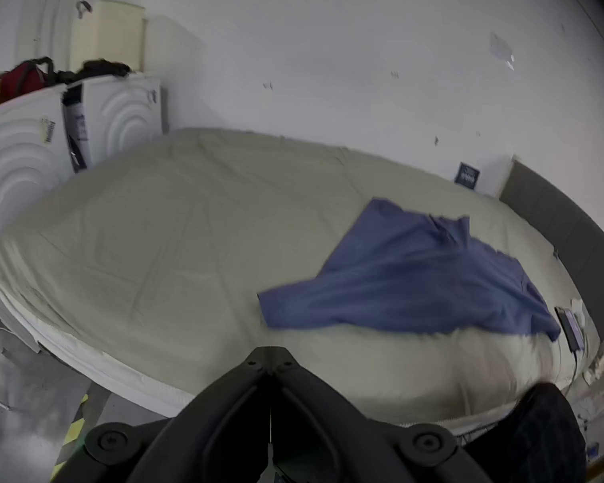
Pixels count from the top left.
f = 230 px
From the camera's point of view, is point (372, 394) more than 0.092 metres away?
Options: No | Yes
Yes
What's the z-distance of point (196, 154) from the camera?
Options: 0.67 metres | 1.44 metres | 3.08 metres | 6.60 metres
0.67 metres
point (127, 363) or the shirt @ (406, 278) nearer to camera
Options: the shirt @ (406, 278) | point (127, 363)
point (127, 363)
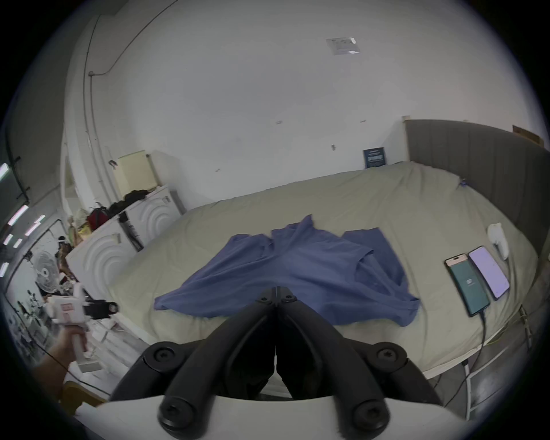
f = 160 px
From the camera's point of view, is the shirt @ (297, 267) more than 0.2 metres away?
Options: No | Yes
Yes
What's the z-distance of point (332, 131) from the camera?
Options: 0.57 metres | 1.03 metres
1.03 metres
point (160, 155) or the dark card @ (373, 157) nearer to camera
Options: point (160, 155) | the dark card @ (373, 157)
the dark card @ (373, 157)
